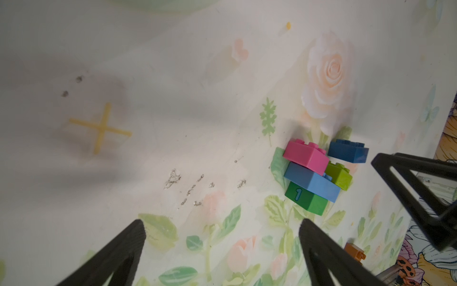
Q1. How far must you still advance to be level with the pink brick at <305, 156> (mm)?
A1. 74 mm.

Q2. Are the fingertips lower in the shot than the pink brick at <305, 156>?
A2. Yes.

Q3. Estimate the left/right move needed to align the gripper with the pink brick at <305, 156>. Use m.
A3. Right by 0.083 m.

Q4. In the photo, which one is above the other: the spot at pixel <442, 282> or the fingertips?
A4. The fingertips.

